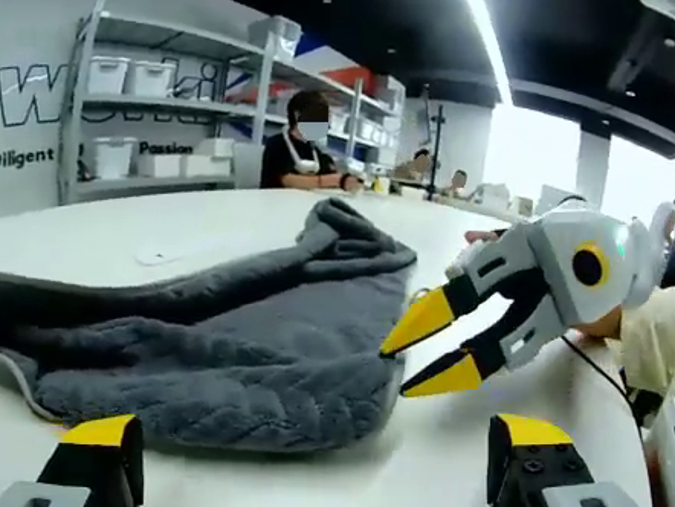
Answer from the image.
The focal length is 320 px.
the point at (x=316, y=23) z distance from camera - 327 cm
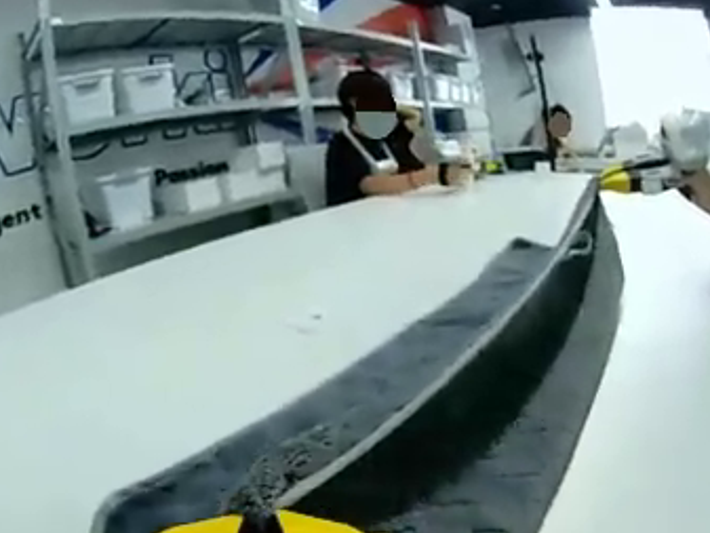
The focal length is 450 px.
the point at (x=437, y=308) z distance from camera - 49 cm
